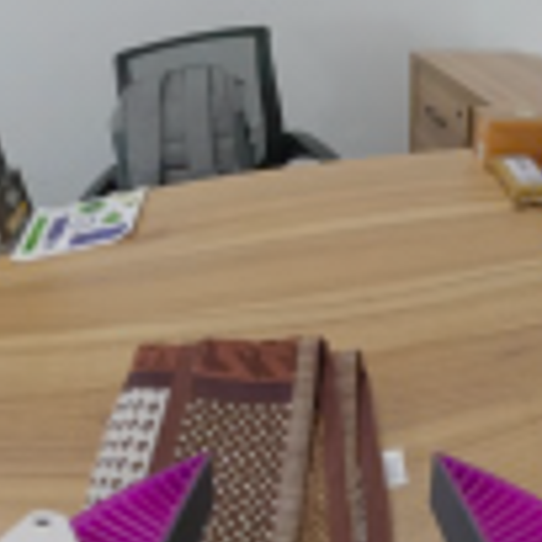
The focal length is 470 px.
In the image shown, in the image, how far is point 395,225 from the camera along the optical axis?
0.535m

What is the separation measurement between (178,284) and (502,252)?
359 mm

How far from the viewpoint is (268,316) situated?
44.1 centimetres

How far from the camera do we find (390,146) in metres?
1.795

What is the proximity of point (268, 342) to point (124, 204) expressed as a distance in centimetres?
42.4

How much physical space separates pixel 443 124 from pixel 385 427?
1.037 m

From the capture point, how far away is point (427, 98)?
122.9cm

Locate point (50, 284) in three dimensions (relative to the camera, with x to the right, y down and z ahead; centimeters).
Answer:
(-27.4, 1.4, 53.0)

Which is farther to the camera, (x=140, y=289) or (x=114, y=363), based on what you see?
(x=140, y=289)

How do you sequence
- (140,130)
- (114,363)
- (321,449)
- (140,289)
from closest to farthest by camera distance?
(321,449)
(114,363)
(140,289)
(140,130)

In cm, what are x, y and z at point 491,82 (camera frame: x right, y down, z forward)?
(53.4, -47.7, 99.5)

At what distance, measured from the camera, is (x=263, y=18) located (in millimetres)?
1472

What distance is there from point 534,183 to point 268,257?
360mm

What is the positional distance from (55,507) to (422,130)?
52.98 inches

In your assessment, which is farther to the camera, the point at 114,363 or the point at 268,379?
the point at 114,363

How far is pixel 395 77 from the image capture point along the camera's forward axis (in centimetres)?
163.1

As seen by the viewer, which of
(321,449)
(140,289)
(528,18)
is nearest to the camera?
(321,449)

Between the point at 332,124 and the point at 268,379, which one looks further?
the point at 332,124

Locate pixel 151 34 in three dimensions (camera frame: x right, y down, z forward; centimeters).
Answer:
(-44.3, -83.4, 146.1)

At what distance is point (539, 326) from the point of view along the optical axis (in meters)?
0.379

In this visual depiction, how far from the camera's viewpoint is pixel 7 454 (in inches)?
13.34

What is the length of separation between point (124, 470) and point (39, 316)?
0.277 metres

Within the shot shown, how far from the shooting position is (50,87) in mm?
1508
